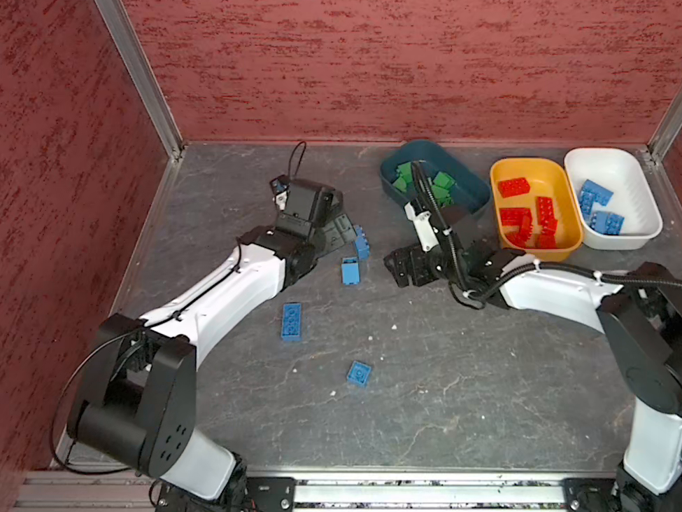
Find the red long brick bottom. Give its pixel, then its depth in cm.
(516, 187), 112.7 cm
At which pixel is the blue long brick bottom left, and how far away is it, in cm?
(359, 372), 87.5 cm
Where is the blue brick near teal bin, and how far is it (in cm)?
(292, 314), 94.0 cm
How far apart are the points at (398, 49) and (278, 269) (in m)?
0.607
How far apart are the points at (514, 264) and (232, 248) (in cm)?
62.4
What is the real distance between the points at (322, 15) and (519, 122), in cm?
52.7
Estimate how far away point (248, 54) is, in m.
1.075
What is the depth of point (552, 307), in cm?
62.6
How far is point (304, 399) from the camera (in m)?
0.861
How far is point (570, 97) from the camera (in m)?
1.156
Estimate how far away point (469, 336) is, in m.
0.933
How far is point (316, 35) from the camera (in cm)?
103.2
